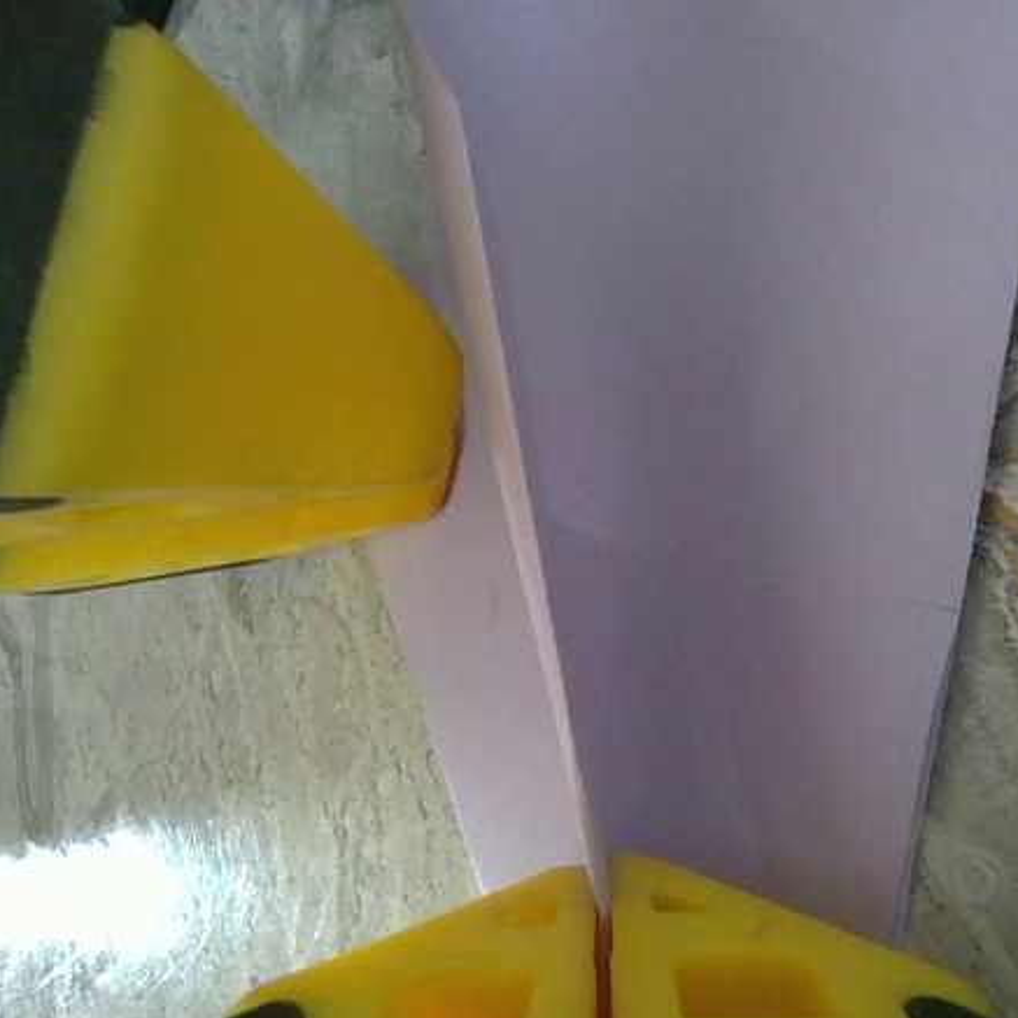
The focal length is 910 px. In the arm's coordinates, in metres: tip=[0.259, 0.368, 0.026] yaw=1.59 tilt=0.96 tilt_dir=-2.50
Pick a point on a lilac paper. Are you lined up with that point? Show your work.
Lilac paper: pixel (758, 208)
Spot straight below the gripper: (657, 898)
Gap right in the picture ≈ 0.021 m
Gap up in the picture ≈ 0.077 m
Picture right, in the arm's axes = (cos(yaw), sin(yaw)) = (cos(1.59), sin(1.59)) = (-0.019, 1.000)
Picture up, in the arm's axes = (-sin(yaw), cos(yaw)) = (-1.000, -0.019)
Move = gap right × picture right + gap up × picture up = 0.021 × (-0.019, 1.000) + 0.077 × (-1.000, -0.019) = (-0.077, 0.020) m
Goal = tip + move = (0.259, 0.368) + (-0.077, 0.020) = (0.182, 0.388) m
Distance to move = √((-0.077)² + 0.020²) = 0.080 m
Lined up (within 0.02 m)? 0.080 ≥ 0.02, so no
